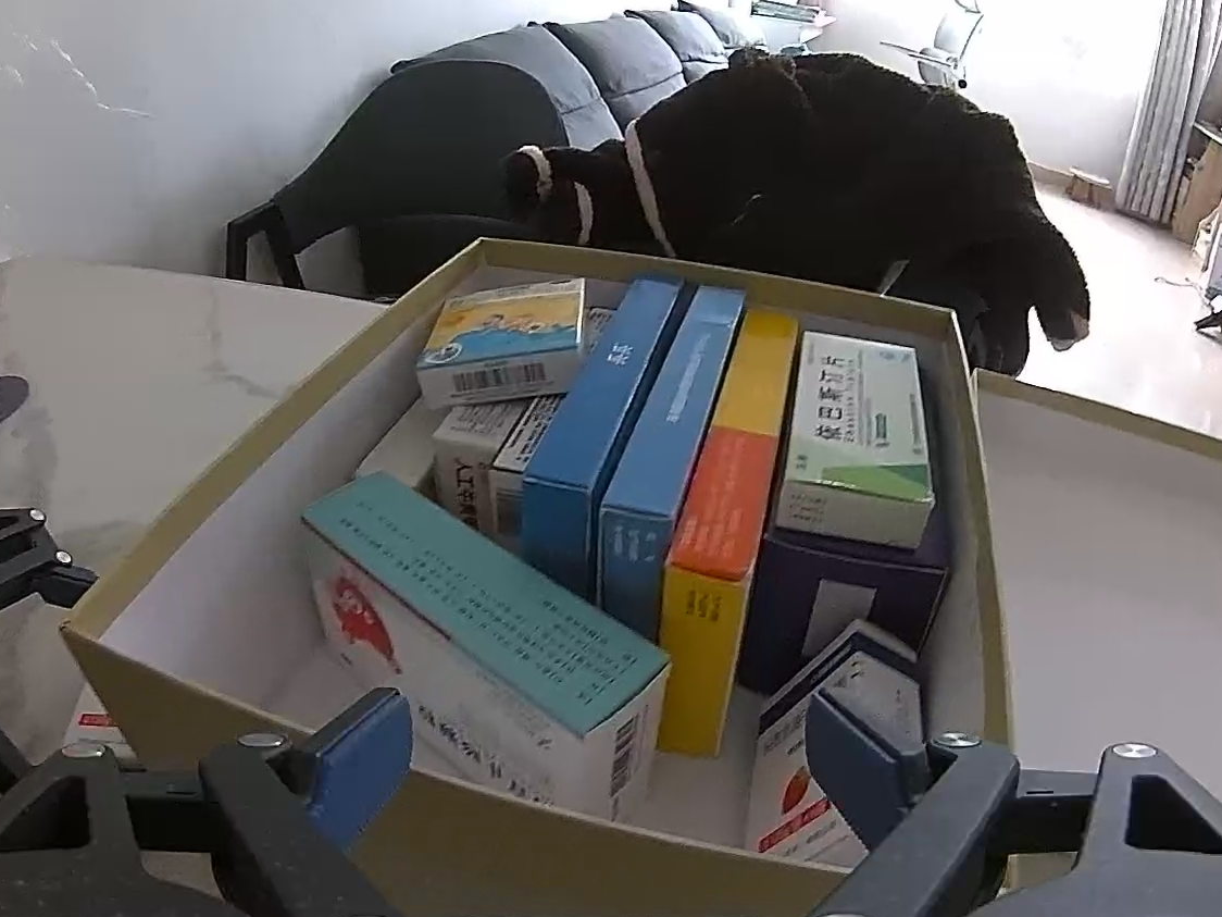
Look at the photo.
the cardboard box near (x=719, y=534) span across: 2.6 centimetres
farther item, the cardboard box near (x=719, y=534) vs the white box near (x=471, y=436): the white box
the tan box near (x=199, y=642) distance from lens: 24.8 centimetres
